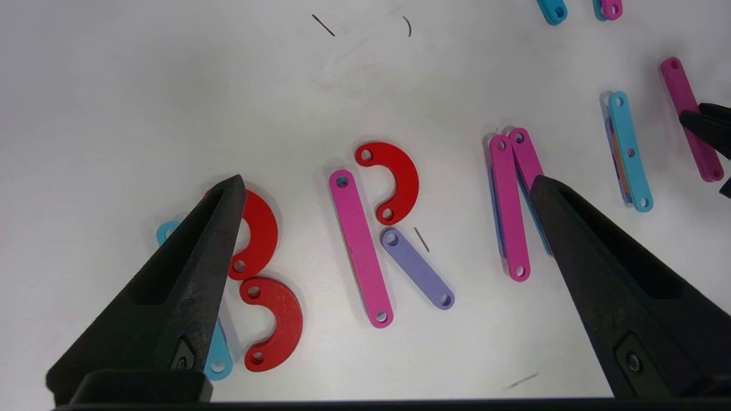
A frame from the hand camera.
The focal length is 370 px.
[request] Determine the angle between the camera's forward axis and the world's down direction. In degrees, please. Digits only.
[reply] 14
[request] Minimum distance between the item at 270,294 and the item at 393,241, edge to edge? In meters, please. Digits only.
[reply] 0.08
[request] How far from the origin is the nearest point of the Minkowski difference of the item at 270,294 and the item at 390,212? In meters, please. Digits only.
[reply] 0.09
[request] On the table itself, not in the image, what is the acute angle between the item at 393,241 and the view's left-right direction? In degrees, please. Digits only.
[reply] 48
